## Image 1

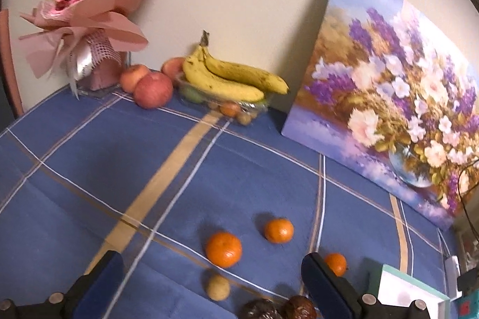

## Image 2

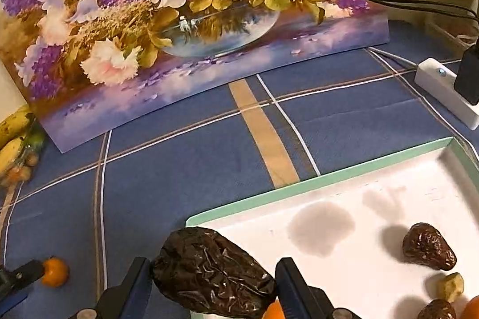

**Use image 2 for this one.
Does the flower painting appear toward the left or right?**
Left

